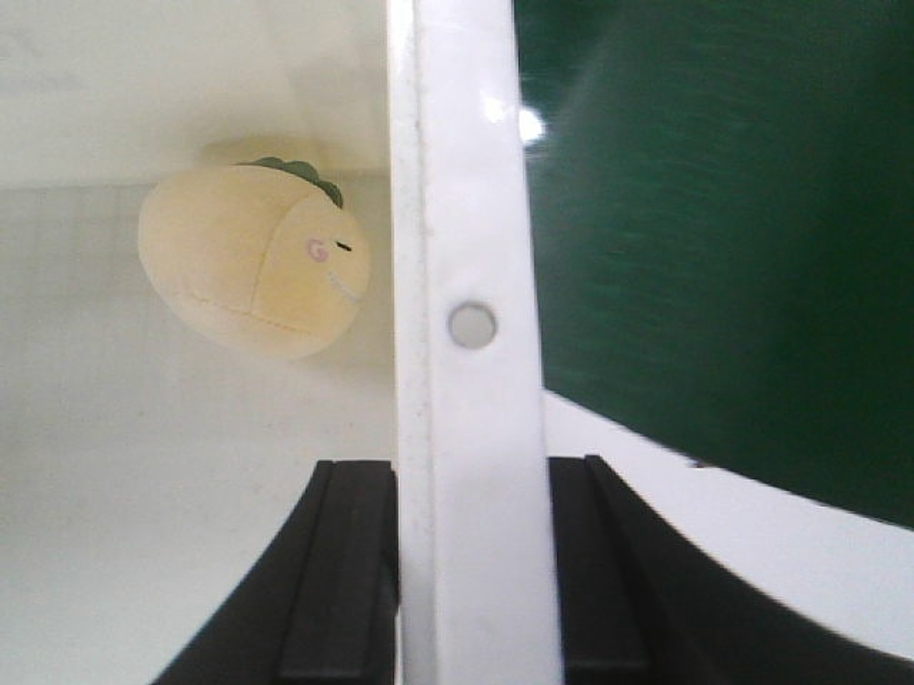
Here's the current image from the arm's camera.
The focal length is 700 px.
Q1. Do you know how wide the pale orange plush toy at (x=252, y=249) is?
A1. That'd be about 8.6 centimeters.

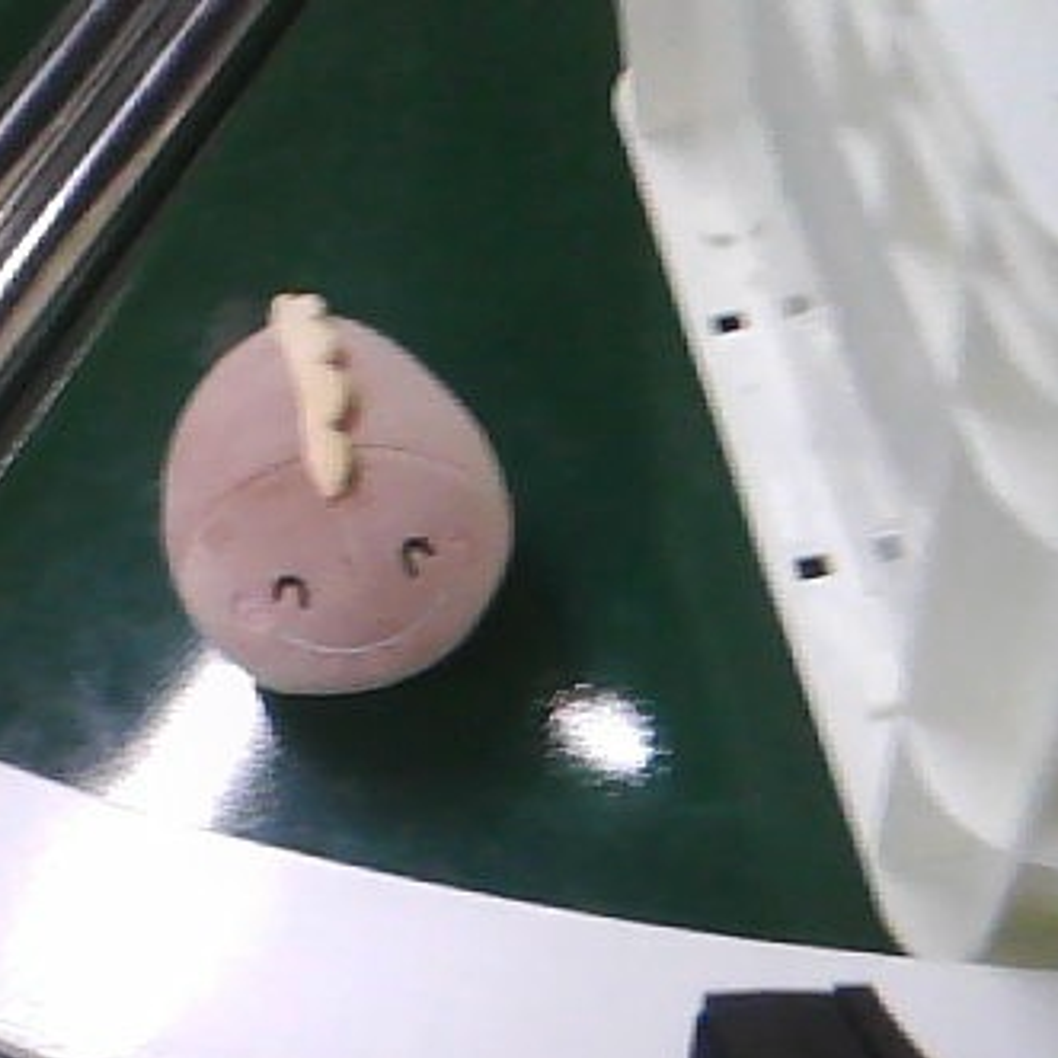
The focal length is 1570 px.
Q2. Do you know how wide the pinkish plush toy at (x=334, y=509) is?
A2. That'd be about 8.4 centimeters.

